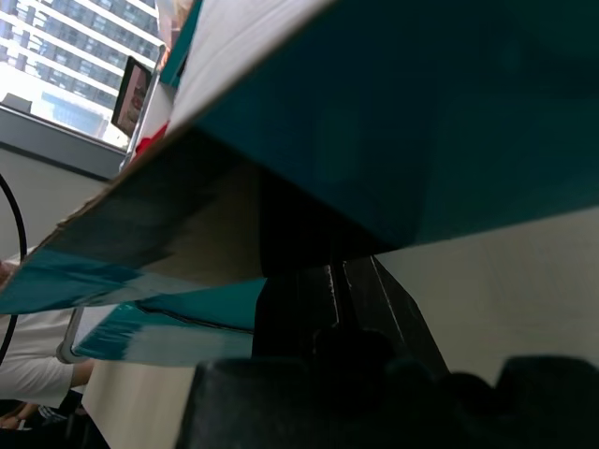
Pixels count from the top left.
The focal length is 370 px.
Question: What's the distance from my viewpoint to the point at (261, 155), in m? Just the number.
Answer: 0.056

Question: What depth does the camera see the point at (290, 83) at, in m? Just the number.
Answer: 0.047

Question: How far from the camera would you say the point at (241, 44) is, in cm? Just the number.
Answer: 5.5

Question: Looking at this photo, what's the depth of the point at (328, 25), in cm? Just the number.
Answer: 4.2

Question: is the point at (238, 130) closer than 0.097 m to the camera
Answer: yes

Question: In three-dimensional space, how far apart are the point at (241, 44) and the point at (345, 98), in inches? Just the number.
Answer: 0.8

